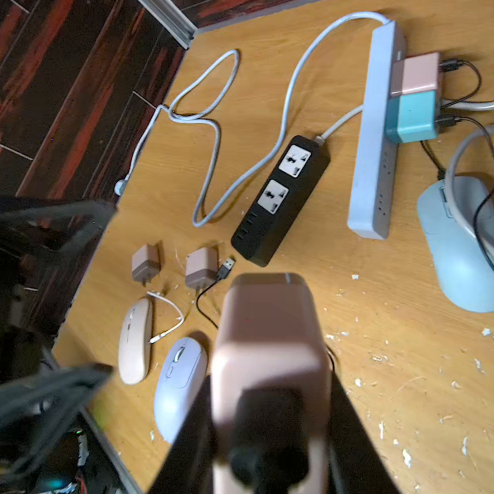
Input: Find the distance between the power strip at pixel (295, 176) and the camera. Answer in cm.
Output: Its depth is about 40.7 centimeters.
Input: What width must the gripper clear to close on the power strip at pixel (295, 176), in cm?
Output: Something like 5.6 centimeters.
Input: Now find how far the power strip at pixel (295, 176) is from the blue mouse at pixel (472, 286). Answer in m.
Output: Around 0.209 meters, point to point.
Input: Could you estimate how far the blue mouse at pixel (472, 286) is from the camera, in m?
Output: Around 0.266 meters.
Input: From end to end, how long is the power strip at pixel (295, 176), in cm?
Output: Around 15.8 centimeters, longest side.
